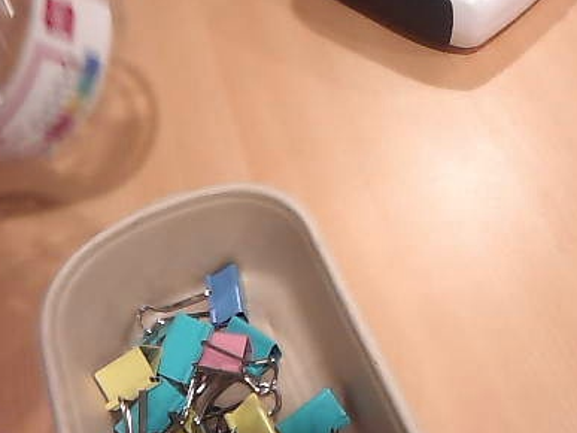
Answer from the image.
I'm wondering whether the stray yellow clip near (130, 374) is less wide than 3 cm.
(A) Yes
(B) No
A
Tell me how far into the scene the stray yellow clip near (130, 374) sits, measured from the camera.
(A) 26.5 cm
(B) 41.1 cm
A
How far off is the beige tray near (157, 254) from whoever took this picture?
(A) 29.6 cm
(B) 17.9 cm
A
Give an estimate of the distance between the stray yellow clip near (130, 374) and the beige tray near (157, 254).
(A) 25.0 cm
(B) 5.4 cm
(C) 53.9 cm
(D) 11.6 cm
B
